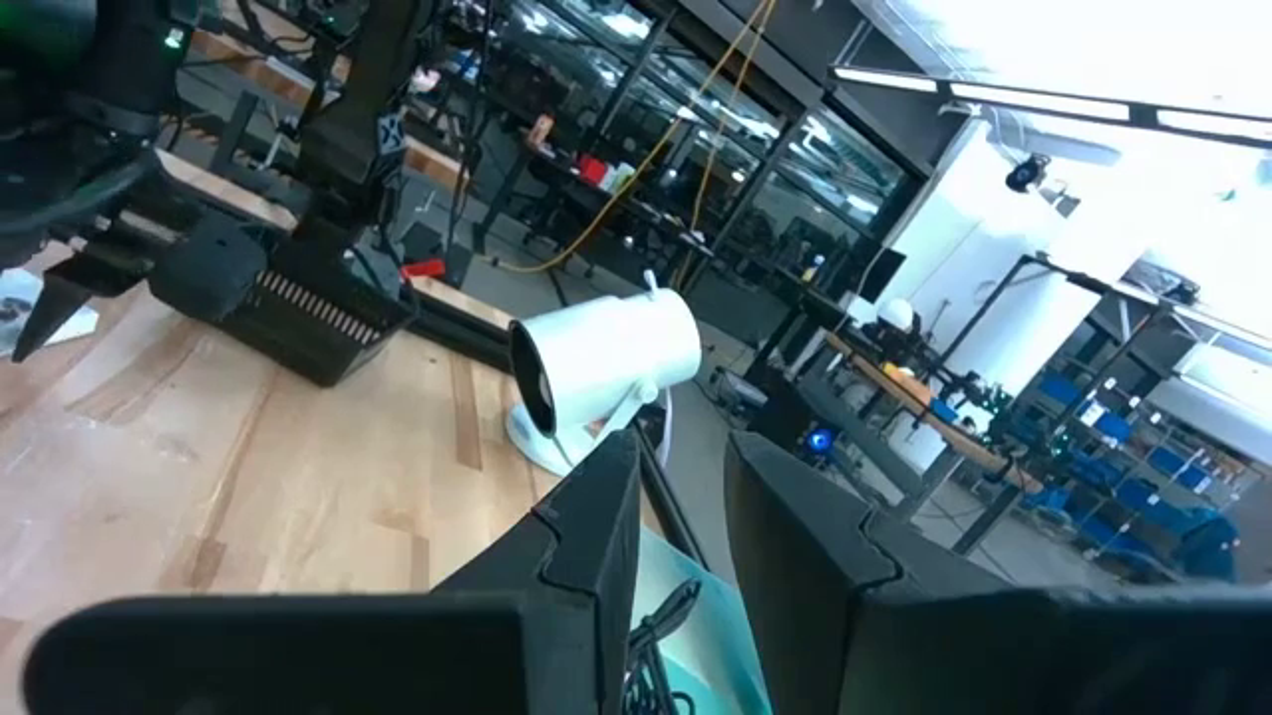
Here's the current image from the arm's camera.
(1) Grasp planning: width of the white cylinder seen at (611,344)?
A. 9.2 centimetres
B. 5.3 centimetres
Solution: A
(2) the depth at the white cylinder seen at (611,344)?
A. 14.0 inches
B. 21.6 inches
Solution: B
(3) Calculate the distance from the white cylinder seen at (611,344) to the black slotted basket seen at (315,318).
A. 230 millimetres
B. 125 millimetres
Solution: A
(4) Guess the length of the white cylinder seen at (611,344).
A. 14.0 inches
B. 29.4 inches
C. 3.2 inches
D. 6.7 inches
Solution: D
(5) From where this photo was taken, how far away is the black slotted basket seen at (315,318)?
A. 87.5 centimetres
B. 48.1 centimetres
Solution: B
